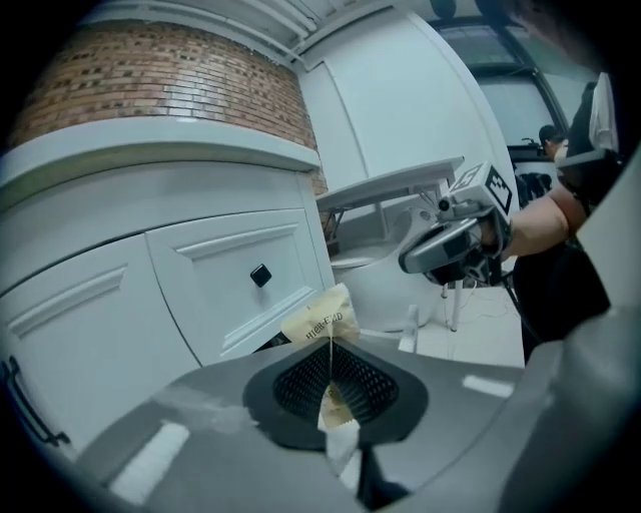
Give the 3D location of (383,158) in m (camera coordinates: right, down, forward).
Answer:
(0.427, -0.713, 0.928)

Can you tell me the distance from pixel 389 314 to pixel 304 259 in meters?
0.628

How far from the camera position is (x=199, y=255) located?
0.173m

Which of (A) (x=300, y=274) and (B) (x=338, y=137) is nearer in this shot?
(A) (x=300, y=274)

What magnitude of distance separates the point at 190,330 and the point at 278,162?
33.3cm

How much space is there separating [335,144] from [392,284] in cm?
113.9

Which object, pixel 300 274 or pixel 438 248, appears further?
pixel 300 274

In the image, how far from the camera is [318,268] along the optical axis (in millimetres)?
370

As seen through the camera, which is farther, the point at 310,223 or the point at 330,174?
the point at 330,174

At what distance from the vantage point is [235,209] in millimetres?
220

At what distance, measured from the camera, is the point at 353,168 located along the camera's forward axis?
1.060 meters

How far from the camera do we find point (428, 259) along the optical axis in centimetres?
15.5

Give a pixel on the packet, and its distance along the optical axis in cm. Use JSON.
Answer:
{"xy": [323, 324], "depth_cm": 12.0}

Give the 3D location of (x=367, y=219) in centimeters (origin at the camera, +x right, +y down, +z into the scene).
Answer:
(33.8, -29.7, 112.7)

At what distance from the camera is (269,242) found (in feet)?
0.878

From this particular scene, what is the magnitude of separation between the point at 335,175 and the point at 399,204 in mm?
559

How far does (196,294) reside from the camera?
0.165 m

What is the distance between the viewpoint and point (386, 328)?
2.509 feet
